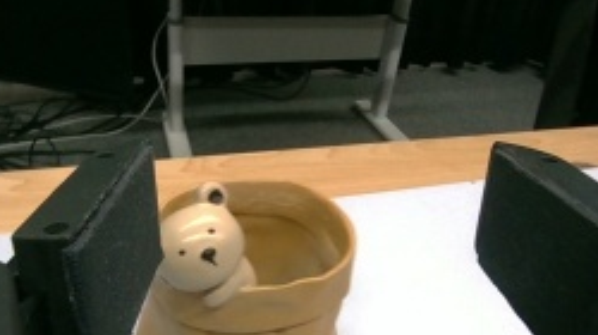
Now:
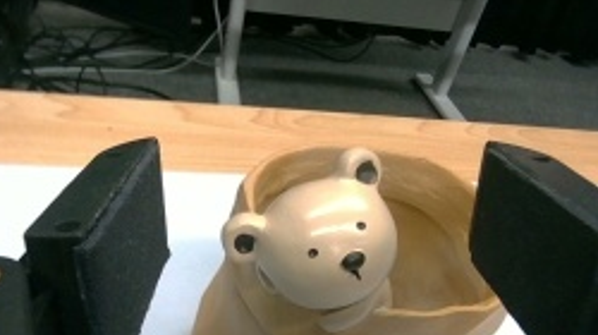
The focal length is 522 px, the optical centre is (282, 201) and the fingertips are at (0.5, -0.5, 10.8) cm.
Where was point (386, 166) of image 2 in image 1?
[261, 190]
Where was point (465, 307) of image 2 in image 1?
[308, 279]
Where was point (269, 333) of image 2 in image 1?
[176, 319]
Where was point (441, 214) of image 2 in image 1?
[307, 220]
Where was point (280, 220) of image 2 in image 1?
[162, 236]
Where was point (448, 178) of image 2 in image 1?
[308, 194]
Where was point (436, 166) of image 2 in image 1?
[299, 186]
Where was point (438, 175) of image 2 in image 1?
[301, 193]
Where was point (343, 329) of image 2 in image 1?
[219, 303]
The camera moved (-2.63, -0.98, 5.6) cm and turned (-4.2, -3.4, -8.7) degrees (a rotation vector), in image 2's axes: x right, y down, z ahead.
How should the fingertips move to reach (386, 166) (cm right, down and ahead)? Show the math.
Same point in image 1: (261, 190)
Lens distortion: small
With the camera's turn undone = (261, 190) rotated by (4.2, 3.4, 8.7) degrees = (297, 151)
Parallax in x = 297 − 386 = -89 px
Pixels from centre = 297 − 282 = 15 px
Depth = (focal length × move right − pixels from centre × move ahead) ÷ parallax = (522 × (-2.63) − 15 × 5.6) ÷ (-89) = (-1372.86 − 84) ÷ (-89) = -1456.86 ÷ (-89) = 16.4 cm
Right of the camera = (x − centre x) × depth ÷ focal length = (386 − 282) × 16.4 ÷ 522 = 3.3 cm
Down from the camera = (y − centre y) × depth ÷ focal length = (166 − 201) × 16.4 ÷ 522 = -1.1 cm
Offset = (right, down, depth) − fingertips = (3.3, -1.1, 16.4) − (0.5, -0.5, 10.8) = (2.8, -0.6, 5.6) cm
Would closing now pinch that exact spot? no
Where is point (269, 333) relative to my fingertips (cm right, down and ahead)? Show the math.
Same point in image 1: (176, 319)
Lens distortion: small
With the camera's turn undone = (176, 319) rotated by (4.2, 3.4, 8.7) degrees = (196, 264)
Parallax in x = 196 − 269 = -73 px
Pixels from centre = 196 − 282 = -86 px
Depth = (focal length × move right − pixels from centre × move ahead) ÷ parallax = (522 × (-2.63) − (-86) × 5.6) ÷ (-73) = (-1372.86 − (-481.6)) ÷ (-73) = -891.26 ÷ (-73) = 12.2 cm
Right of the camera = (x − centre x) × depth ÷ focal length = (269 − 282) × 12.2 ÷ 522 = -0.3 cm
Down from the camera = (y − centre y) × depth ÷ focal length = (333 − 201) × 12.2 ÷ 522 = 3.1 cm
Offset = (right, down, depth) − fingertips = (-0.3, 3.1, 12.2) − (0.5, -0.5, 10.8) = (-0.8, 3.6, 1.4) cm
Would closing now pinch that exact spot? no
